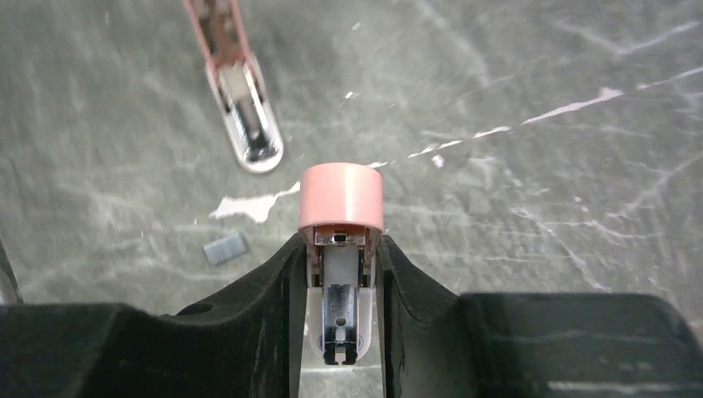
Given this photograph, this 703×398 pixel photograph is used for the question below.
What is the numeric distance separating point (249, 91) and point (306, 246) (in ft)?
0.376

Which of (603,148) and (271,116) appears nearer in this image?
(271,116)

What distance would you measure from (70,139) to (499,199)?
272 mm

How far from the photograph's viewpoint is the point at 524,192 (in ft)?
0.875

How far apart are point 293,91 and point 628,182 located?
0.276m

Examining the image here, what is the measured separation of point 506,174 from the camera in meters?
0.263

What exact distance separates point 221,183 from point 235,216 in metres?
0.022

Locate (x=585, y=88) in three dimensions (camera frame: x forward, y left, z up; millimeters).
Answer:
(284, -181, 87)

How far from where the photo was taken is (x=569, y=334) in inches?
1.24

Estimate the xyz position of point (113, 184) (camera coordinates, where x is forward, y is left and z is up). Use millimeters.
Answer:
(201, 138, 7)

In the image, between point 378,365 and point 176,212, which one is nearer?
point 176,212

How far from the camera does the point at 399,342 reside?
6.8cm

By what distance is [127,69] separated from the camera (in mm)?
205

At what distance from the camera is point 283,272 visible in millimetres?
98

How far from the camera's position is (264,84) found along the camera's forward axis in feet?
0.673

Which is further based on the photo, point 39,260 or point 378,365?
point 378,365

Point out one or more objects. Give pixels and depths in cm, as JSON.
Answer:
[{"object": "staple strip", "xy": [226, 249], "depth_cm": 21.5}, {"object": "tabletop", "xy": [540, 206], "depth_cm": 27.0}, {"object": "pink stapler", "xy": [341, 194], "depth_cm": 12.2}]

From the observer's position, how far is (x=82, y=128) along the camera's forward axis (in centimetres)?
19.8
